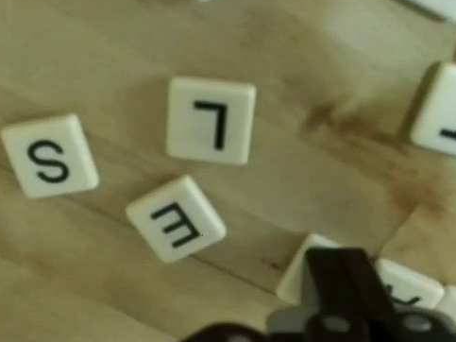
The depth at the tiles is 0.16 metres.
From the image, the width of one of the tiles is estimated at 0.02 metres.
